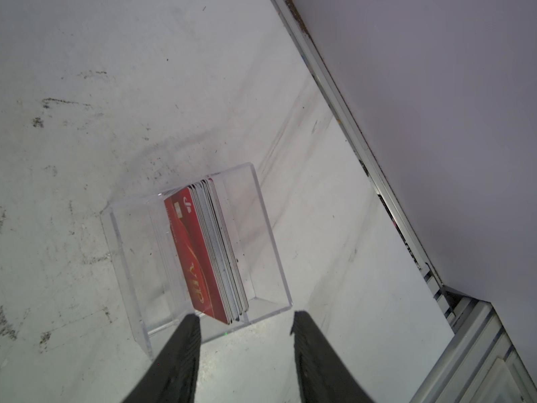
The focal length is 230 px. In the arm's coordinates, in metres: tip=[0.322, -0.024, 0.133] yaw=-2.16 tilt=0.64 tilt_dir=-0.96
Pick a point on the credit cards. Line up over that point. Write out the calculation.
Credit cards: at (223, 252)
Spot straight below the gripper: (225, 293)
Gap right in the image ≈ -0.003 m
Gap up in the image ≈ 0.024 m
Image right, in the arm's axes = (cos(yaw), sin(yaw)) = (cos(-2.16), sin(-2.16)) = (-0.556, -0.831)
Image up, in the arm's axes = (-sin(yaw), cos(yaw)) = (0.831, -0.556)
Move = gap right × image right + gap up × image up = -0.003 × (-0.556, -0.831) + 0.024 × (0.831, -0.556) = (0.022, -0.011) m
Target = tip + move = (0.322, -0.024) + (0.022, -0.011) = (0.344, -0.035) m
Distance to move = √(0.022² + (-0.011)²) = 0.025 m
Lined up to begin with (within 0.02 m)? 0.025 ≥ 0.02, so no
